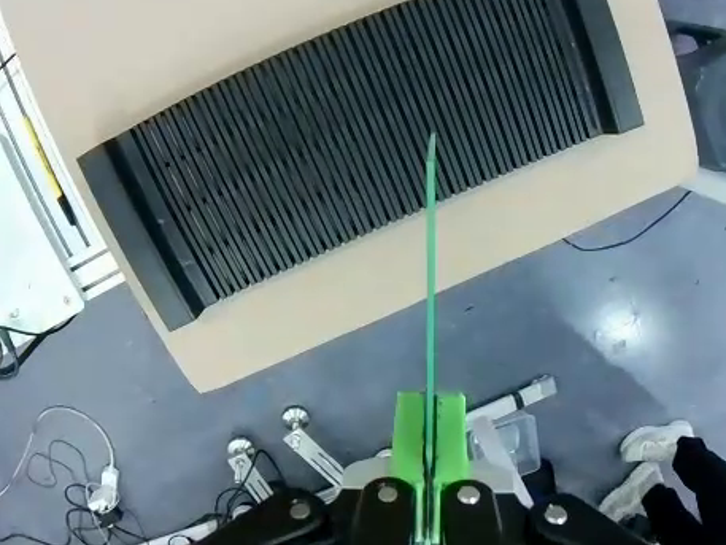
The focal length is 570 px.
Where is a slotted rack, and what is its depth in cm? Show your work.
Location: (374, 139)
Edges: (323, 35), (403, 217)
Span in pixels = √((403 − 323)² + (217 − 35)²) = 199 px
Real span ≈ 17.6 cm
Distance = focal length × real span ÷ span in pixels = 570 × 17.6 ÷ 199 = 50.4 cm
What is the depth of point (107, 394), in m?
1.486
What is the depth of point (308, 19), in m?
0.457
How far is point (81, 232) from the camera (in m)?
0.604
